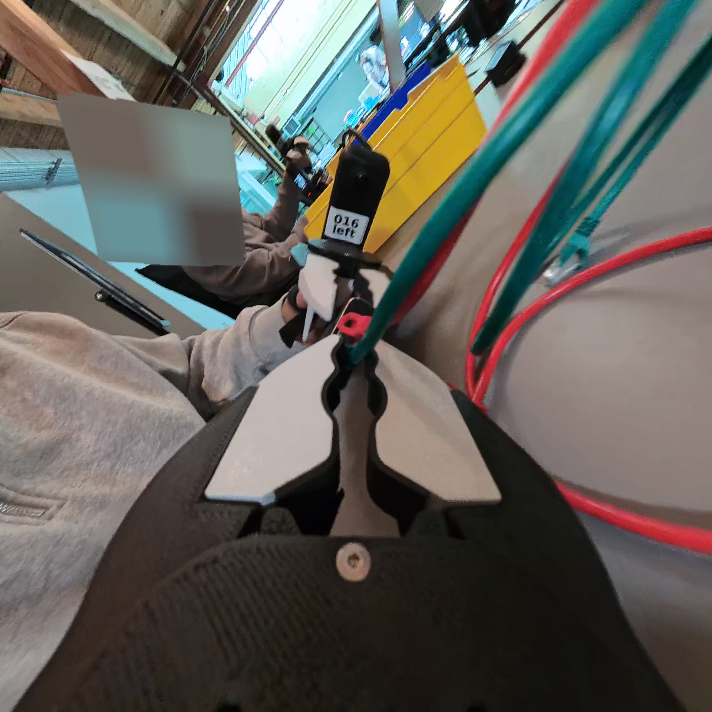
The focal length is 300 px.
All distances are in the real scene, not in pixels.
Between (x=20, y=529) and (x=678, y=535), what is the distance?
335 mm

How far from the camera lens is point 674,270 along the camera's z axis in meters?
0.140

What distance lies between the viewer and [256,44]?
16.321ft

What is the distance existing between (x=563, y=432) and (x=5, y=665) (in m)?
0.311

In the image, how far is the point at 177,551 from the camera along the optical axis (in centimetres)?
5.5

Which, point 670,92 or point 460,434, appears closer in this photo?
point 460,434

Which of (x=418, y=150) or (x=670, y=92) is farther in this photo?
(x=418, y=150)

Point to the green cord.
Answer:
[443,227]

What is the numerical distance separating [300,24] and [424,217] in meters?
6.950

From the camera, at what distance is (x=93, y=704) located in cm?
3.7

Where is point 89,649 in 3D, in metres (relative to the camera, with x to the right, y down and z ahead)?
(-0.039, 0.043, 0.044)

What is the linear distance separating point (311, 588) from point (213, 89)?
279.02 inches

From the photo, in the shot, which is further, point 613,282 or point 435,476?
point 613,282

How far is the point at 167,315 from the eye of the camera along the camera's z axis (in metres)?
3.657

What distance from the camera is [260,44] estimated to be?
498.6 centimetres

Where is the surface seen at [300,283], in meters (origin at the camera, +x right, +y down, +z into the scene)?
(-0.040, -0.052, 0.214)

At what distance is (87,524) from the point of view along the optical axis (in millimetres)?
218

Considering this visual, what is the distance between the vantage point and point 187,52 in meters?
4.456

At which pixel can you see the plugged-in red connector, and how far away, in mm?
[352, 323], 142 mm
